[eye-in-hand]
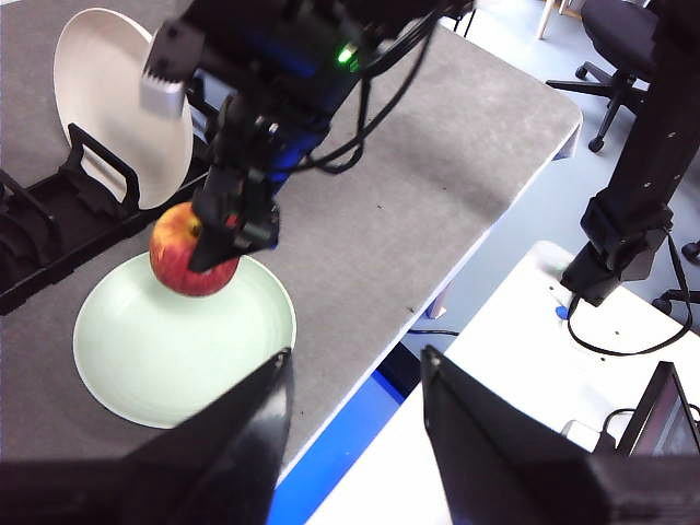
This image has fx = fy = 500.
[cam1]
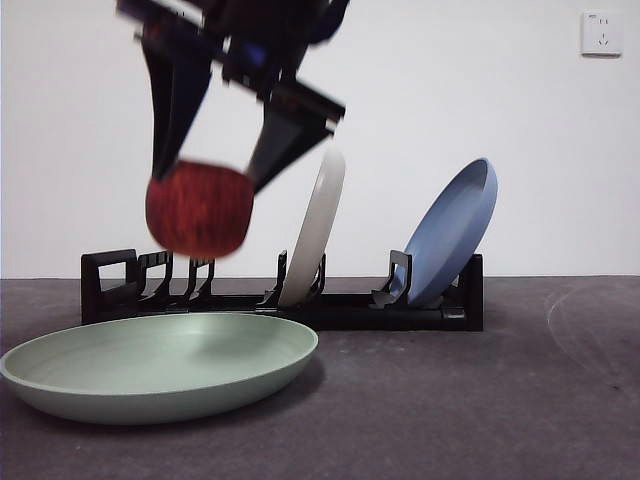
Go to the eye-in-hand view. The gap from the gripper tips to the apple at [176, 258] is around 31 centimeters.
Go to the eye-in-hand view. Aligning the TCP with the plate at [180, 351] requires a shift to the left.
